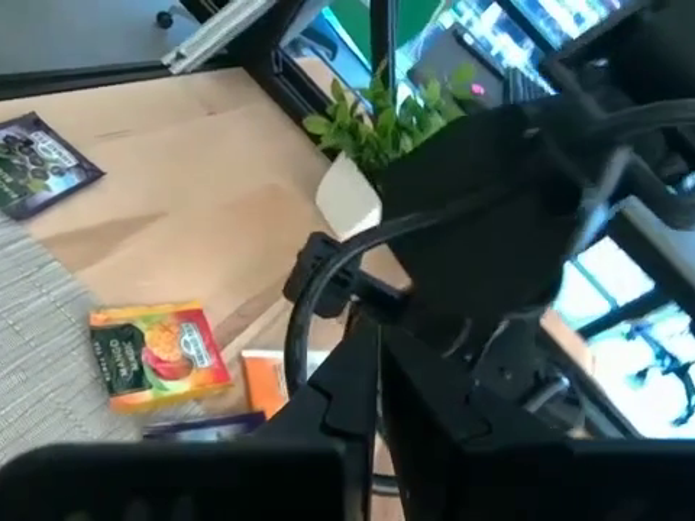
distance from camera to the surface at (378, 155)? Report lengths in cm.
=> Somewhere near 38.5 cm.
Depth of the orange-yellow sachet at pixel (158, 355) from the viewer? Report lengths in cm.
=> Maybe 27.8 cm.
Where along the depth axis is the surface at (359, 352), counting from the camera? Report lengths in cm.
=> Roughly 8.7 cm.
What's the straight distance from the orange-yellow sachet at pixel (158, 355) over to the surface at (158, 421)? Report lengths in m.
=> Somewhere around 0.040 m.
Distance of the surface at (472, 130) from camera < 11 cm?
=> no
